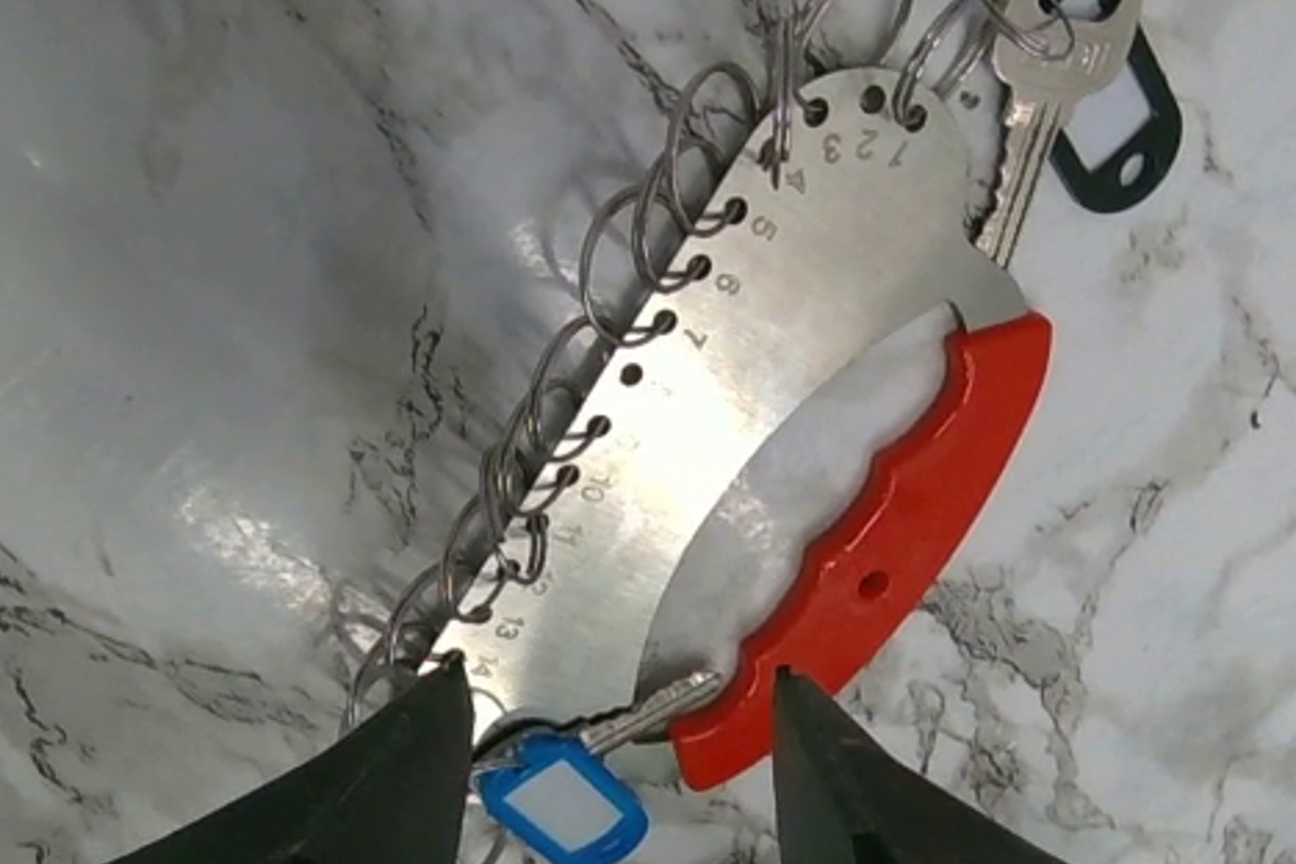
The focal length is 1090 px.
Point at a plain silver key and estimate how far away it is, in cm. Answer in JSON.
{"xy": [1050, 87], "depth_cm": 17.3}
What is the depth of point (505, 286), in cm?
16.3
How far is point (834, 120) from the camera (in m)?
0.16
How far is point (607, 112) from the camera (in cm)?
15.4
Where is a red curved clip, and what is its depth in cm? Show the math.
Pixel: (884, 552)
Edge pixels: (708, 788), (1043, 316)
Apparent span = √((1043 - 708)² + (788 - 316)²) = 579 px
Physical span ≈ 11.6 cm
Depth = focal length × physical span / apparent span = 1090 × 11.6 / 579 = 21.8 cm
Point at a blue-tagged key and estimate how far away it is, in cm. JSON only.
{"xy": [558, 796], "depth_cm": 21.6}
